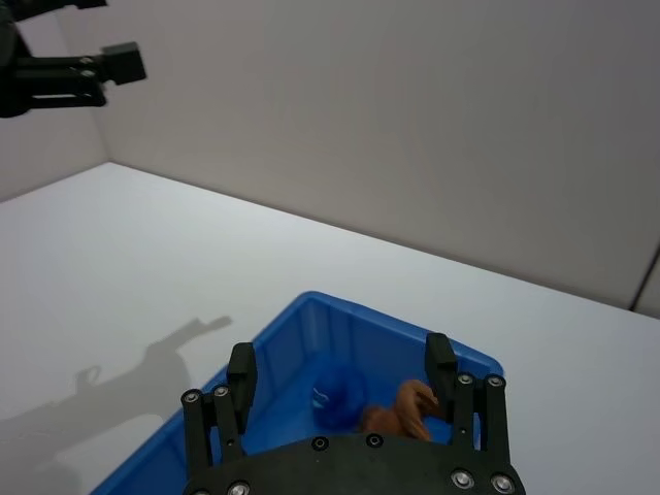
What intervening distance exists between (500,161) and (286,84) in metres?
0.282

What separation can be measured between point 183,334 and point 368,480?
37.5 cm

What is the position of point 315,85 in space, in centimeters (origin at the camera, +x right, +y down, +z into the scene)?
(-1.6, -20.1, 50.0)

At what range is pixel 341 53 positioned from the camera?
1.510 ft

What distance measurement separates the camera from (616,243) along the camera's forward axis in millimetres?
399

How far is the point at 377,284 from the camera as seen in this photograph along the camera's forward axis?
477 millimetres

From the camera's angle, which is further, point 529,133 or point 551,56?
point 529,133

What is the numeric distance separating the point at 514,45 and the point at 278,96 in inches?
11.49

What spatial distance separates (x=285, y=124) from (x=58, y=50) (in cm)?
51.6

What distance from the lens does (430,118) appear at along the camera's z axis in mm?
441

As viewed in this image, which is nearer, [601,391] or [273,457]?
[273,457]

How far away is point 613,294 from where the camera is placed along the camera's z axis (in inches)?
16.74

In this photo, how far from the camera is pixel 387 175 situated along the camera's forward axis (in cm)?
50.7

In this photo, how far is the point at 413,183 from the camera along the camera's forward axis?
1.617 feet

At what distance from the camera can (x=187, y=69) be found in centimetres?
60.7

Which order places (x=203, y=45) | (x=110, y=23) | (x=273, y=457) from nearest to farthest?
(x=273, y=457) < (x=203, y=45) < (x=110, y=23)

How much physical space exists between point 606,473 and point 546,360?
0.337ft

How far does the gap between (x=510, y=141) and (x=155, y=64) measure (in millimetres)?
547

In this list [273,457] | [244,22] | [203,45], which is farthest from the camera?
[203,45]

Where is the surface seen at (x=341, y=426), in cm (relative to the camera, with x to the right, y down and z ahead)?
(1.1, 13.9, 31.5)

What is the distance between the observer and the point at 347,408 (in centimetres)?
31.4

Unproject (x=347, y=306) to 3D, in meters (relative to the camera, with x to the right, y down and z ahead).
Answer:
(0.016, 0.050, 0.347)

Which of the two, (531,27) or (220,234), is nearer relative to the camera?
(531,27)
